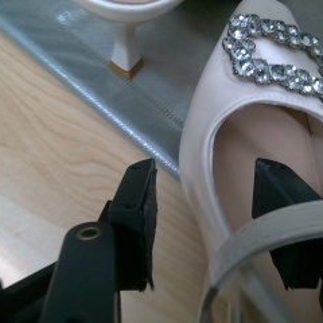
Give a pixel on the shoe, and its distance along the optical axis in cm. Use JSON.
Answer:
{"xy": [273, 135], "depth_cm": 16.4}

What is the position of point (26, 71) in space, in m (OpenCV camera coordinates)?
(-0.081, -0.054, 0.181)

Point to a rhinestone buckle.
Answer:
(277, 73)

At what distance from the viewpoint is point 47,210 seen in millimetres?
158

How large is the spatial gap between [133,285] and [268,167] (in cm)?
5.4

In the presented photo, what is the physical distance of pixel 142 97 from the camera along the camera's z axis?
0.577 feet

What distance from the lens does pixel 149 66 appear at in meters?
0.183

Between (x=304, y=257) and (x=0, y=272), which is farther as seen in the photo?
(x=0, y=272)

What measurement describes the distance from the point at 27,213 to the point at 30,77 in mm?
81

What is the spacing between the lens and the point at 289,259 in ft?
0.232

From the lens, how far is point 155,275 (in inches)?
5.92

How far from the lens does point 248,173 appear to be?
161mm

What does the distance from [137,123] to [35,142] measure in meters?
0.058

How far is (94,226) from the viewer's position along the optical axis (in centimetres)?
7.3

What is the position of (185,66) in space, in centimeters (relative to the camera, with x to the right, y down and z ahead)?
(1.5, -6.0, 18.4)

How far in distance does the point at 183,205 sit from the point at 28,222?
8.1 centimetres

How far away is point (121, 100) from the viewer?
0.174 meters

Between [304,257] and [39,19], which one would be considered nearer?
[304,257]

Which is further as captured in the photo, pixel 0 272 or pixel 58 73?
pixel 58 73
